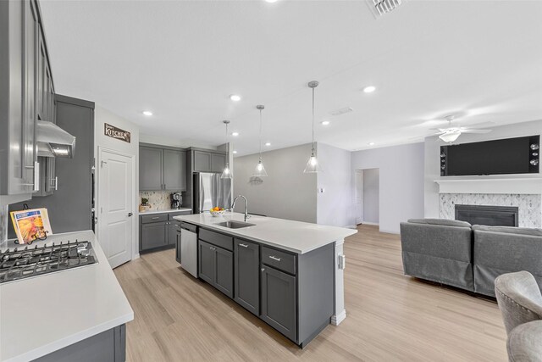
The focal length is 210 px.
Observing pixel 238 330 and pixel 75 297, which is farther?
pixel 238 330

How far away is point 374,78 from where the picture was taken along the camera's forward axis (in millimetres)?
2500

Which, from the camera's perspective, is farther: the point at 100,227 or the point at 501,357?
the point at 100,227

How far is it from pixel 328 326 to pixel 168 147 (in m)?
4.80

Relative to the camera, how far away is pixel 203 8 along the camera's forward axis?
1506mm

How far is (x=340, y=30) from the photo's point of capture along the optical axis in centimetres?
171

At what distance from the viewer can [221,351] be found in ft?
6.10

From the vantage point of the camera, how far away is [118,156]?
3.74 m

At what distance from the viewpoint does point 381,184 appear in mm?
6797

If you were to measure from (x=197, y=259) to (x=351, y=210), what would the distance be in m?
5.89

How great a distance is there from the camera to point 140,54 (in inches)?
79.0

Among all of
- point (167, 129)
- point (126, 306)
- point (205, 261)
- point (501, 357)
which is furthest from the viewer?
point (167, 129)

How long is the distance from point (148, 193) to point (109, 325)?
15.8 ft

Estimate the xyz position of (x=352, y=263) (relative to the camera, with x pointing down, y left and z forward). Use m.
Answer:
(1.53, -1.52, 3.99)

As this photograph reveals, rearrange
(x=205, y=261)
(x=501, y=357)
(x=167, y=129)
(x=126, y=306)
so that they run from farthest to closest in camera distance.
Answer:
(x=167, y=129)
(x=205, y=261)
(x=501, y=357)
(x=126, y=306)

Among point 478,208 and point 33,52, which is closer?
point 33,52

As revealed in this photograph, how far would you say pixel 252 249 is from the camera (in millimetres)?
2236

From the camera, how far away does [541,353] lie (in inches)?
26.7

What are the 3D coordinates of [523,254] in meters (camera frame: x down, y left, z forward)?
(0.83, -2.84, 2.41)

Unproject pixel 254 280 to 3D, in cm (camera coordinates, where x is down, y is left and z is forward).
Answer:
(103, 17, 223)

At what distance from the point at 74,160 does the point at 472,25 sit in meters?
4.04

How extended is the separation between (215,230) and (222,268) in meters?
0.48

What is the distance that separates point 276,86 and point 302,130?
2284 mm
